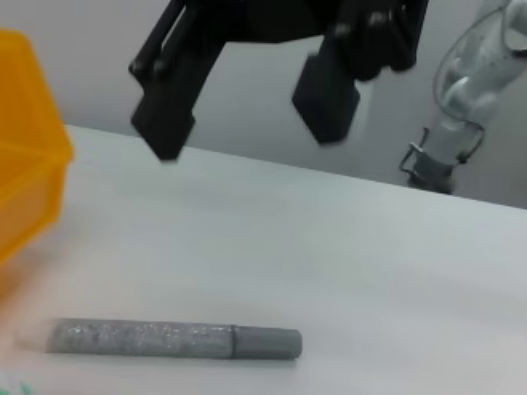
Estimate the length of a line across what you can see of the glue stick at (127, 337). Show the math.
Physical size ≈ 12.8 cm
Edge pixels: (20, 333), (301, 346)
Apparent size = √((301 − 20)² + (346 − 333)²) = 281 px
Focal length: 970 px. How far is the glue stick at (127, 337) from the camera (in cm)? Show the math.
Distance = focal length × physical size / apparent size = 970 × 12.8 / 281 = 44.2 cm
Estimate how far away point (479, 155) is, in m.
2.507
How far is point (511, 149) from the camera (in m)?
2.490
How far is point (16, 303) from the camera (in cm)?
47.9
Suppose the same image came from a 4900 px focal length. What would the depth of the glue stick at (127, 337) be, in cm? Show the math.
Distance = focal length × physical size / apparent size = 4900 × 12.8 / 281 = 223.2 cm
